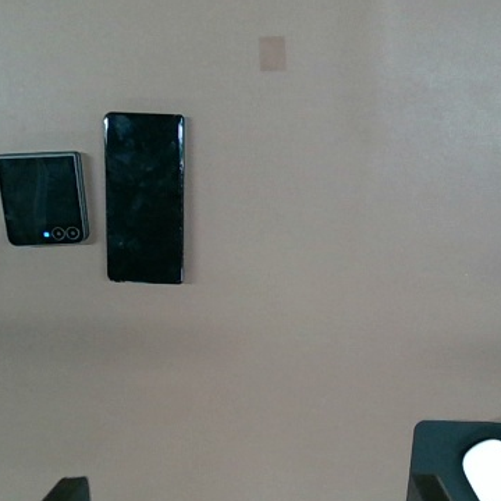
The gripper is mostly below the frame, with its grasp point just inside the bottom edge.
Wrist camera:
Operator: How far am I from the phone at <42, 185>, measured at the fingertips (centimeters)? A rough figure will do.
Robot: 42
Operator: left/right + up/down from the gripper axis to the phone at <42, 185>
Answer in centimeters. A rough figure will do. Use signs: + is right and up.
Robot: -21, 12
